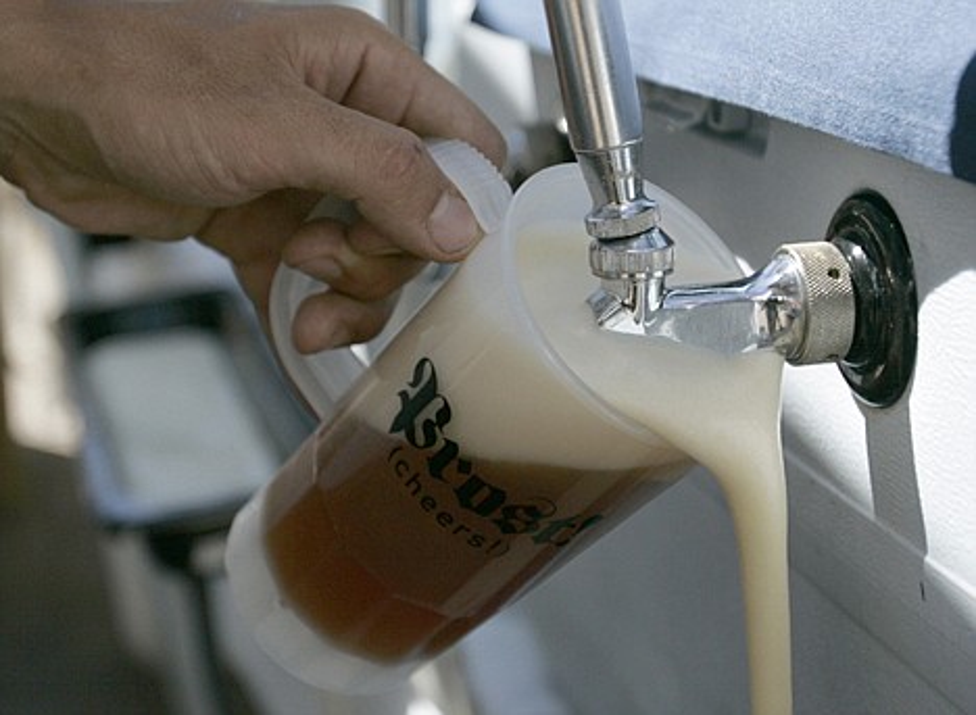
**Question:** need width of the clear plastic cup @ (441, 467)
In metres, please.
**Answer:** 0.089 m

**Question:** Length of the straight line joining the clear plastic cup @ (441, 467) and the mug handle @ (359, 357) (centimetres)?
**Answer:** It's about 16.5 cm.

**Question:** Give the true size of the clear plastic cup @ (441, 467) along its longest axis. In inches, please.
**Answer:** 5.5 in end to end.

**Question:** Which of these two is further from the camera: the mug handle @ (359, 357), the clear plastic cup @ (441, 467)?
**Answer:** I'd go with the mug handle.

